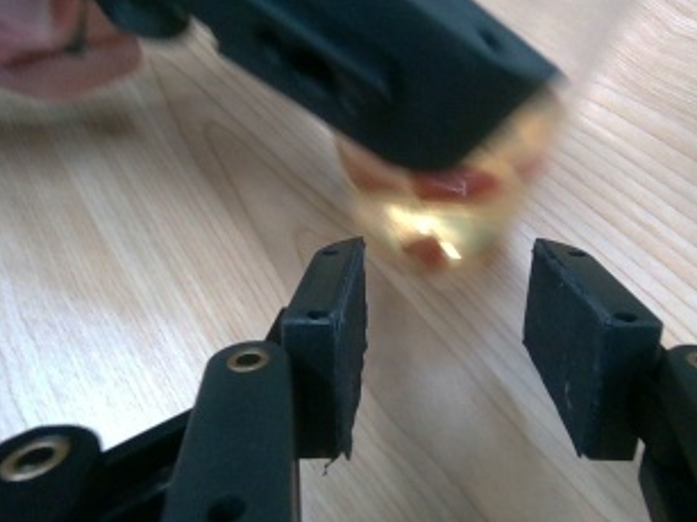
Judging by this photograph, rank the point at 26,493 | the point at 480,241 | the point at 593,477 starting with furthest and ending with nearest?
the point at 480,241 > the point at 593,477 > the point at 26,493

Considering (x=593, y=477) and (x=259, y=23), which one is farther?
(x=593, y=477)

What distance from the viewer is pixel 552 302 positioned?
8.2 centimetres

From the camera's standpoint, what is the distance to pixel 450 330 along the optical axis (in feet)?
0.414

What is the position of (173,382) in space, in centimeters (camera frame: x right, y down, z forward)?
(-4.2, 3.0, 12.5)

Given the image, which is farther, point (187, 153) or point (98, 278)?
point (187, 153)

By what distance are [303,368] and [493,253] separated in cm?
8.5

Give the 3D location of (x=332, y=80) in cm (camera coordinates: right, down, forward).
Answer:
(-0.2, -2.4, 6.7)

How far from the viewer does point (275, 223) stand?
15.0 cm

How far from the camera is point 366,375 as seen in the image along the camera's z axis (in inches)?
4.79

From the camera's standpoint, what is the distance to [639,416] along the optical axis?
0.217ft

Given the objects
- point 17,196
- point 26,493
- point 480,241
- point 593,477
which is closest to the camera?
point 26,493

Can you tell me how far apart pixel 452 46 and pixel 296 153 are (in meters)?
0.114

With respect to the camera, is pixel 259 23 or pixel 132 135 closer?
pixel 259 23

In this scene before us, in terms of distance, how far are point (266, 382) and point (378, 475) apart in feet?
0.191

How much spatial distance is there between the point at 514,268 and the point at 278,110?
10.0 centimetres

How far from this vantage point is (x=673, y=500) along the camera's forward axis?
58mm

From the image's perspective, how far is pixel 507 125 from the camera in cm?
6.5

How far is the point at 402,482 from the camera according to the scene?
0.107m

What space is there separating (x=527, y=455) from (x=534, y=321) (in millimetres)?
37

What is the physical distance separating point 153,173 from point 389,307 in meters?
0.090

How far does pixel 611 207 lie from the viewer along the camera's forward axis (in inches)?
5.66

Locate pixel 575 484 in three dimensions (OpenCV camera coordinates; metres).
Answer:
(0.050, 0.049, 0.103)
